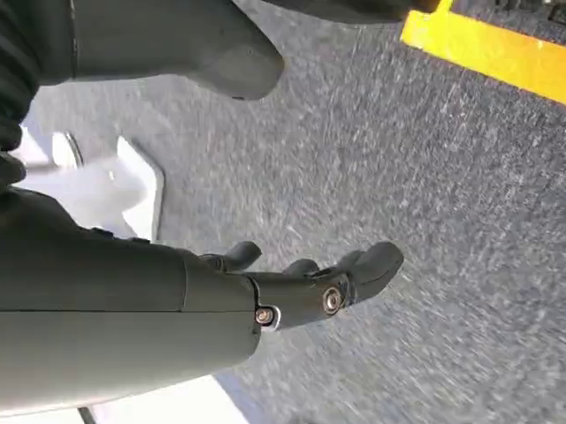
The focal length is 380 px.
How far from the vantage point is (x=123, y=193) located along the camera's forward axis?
40.61 inches

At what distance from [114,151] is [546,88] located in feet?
3.74

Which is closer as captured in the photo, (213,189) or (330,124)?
(330,124)

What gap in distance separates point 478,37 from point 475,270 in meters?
0.28

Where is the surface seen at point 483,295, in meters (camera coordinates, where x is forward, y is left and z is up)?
(0.467, -0.251, -0.105)

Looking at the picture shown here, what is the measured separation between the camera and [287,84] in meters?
0.64

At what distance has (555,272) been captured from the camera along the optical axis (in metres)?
0.41

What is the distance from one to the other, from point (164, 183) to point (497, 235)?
0.81 meters

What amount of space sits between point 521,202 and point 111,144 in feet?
3.74

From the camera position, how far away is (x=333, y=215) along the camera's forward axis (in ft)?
2.06

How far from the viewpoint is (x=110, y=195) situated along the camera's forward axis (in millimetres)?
1015

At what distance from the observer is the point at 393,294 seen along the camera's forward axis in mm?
564

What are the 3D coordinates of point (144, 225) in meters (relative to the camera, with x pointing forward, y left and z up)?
(1.113, 0.397, -0.040)

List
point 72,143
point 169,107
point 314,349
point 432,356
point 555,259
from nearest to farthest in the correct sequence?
point 555,259, point 432,356, point 314,349, point 169,107, point 72,143

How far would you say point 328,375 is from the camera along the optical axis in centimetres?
69.3

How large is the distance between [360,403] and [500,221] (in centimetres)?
40.1

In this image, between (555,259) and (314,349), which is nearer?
(555,259)

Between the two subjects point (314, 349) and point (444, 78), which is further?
point (314, 349)

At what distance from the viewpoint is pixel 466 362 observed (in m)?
0.50

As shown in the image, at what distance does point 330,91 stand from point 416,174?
18.8cm

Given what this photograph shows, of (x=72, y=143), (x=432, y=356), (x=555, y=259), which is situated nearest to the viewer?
(x=555, y=259)

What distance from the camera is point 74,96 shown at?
136.3cm

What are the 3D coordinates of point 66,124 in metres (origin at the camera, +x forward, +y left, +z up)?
(1.470, 0.817, 0.333)
